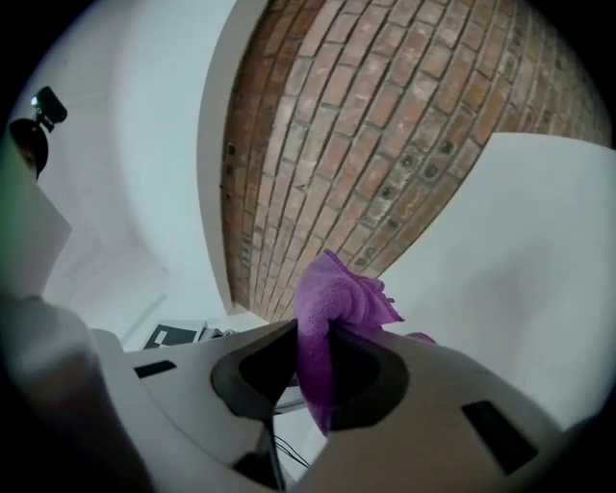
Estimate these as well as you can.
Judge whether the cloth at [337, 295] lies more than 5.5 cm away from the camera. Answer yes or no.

Yes

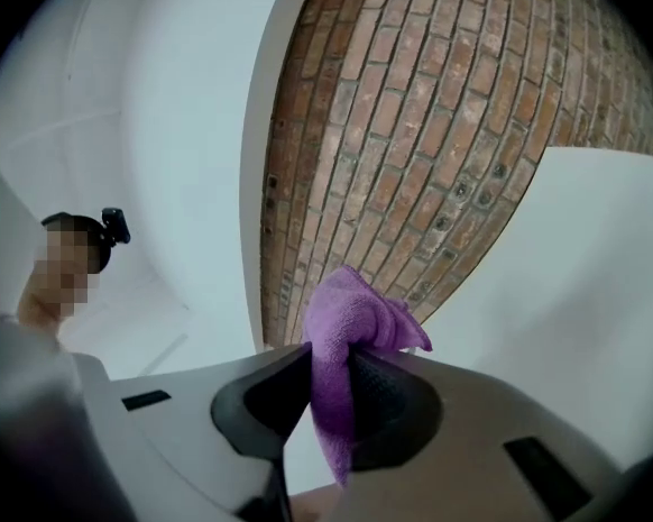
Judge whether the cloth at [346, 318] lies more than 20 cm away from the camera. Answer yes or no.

No

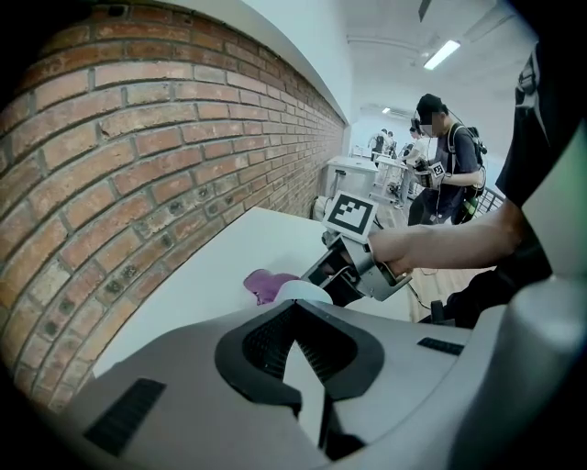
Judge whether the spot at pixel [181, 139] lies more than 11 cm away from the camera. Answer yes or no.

Yes

